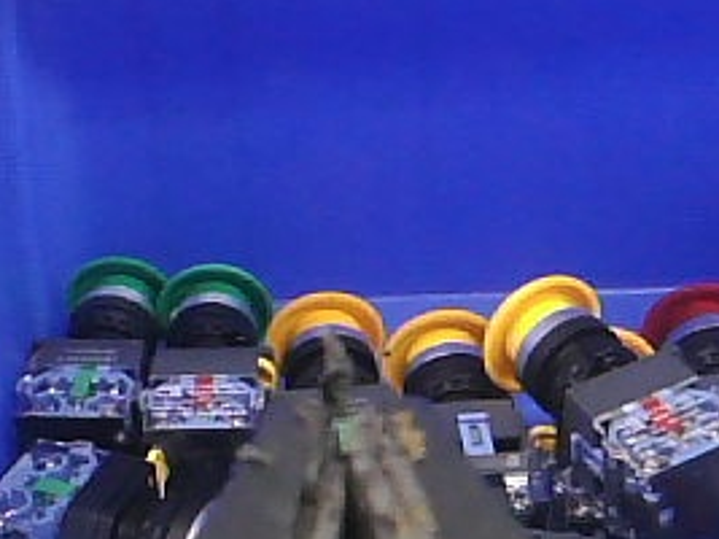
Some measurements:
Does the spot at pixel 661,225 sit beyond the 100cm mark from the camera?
no
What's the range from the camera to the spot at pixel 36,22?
approximately 41.4cm
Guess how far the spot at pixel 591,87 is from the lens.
approximately 43.4cm
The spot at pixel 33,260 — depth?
approximately 42.5cm
